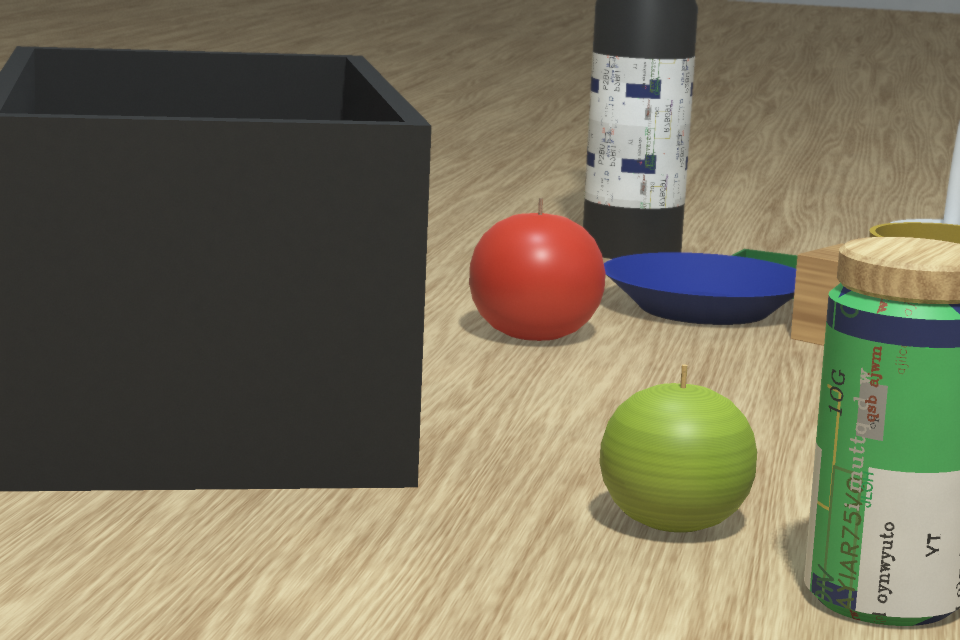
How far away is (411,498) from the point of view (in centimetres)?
90.5

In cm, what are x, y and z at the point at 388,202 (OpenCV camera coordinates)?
(-4.1, -5.3, 88.7)

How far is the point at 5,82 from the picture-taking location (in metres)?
0.968

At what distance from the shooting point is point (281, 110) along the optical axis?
115.9 cm

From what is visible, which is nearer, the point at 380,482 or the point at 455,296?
the point at 380,482

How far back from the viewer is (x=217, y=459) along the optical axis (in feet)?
2.960

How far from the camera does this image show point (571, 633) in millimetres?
756

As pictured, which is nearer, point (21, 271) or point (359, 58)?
point (21, 271)

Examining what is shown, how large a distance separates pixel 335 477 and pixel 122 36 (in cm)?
216.6

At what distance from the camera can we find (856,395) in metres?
0.760

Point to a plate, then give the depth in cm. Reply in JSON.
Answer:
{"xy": [703, 281], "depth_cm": 135.9}

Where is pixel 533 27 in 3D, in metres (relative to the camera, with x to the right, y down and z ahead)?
(0.093, -0.511, 3.444)

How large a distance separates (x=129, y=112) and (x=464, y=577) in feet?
1.478

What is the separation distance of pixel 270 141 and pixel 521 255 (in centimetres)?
32.4

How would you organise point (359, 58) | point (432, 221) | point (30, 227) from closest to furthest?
1. point (30, 227)
2. point (359, 58)
3. point (432, 221)

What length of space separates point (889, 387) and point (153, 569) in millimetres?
303

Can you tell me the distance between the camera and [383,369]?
905 millimetres

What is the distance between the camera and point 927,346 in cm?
74.5
